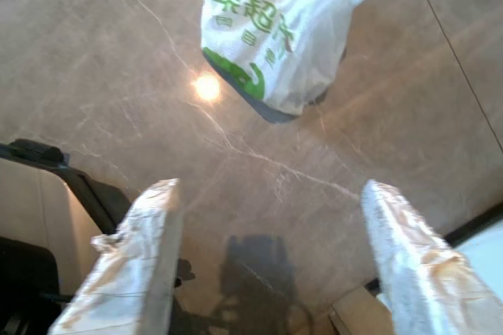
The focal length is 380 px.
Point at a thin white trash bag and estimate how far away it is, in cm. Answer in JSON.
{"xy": [273, 42], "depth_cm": 50.8}
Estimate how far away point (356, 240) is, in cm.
74.8
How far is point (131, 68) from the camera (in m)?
0.674
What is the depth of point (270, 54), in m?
0.527
